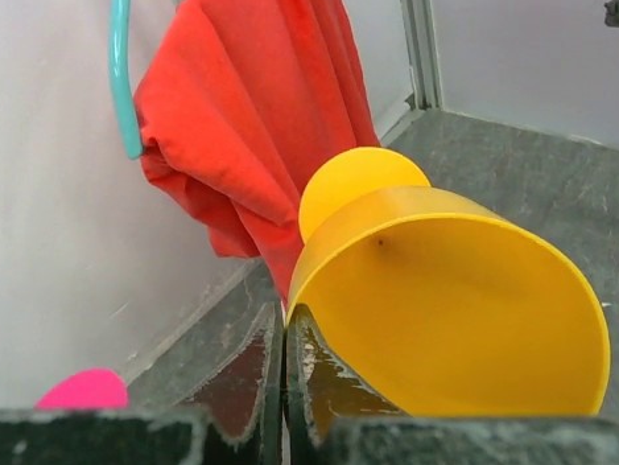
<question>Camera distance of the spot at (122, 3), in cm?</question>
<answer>Estimated at 28.5 centimetres.</answer>
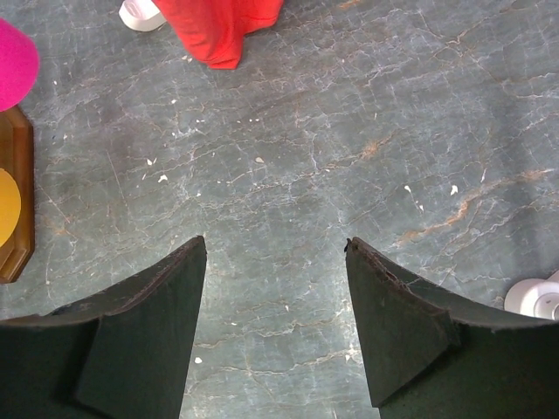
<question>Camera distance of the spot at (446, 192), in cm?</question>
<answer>Estimated at 35.4 centimetres.</answer>
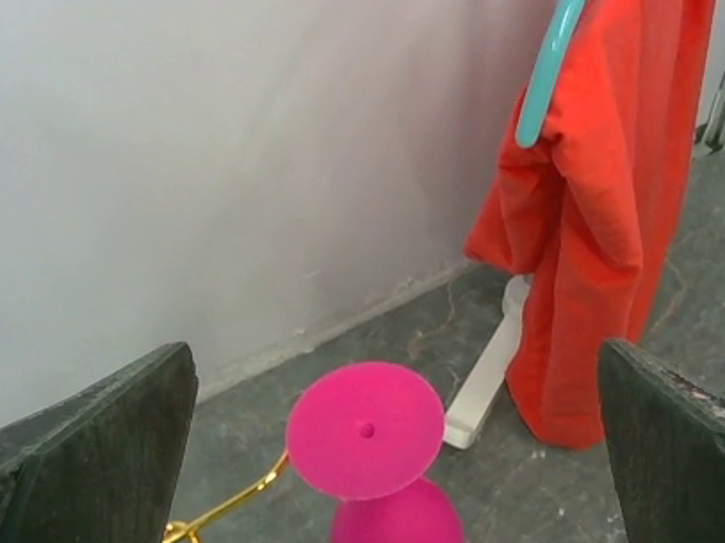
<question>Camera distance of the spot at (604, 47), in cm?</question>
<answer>Estimated at 34.5 centimetres.</answer>
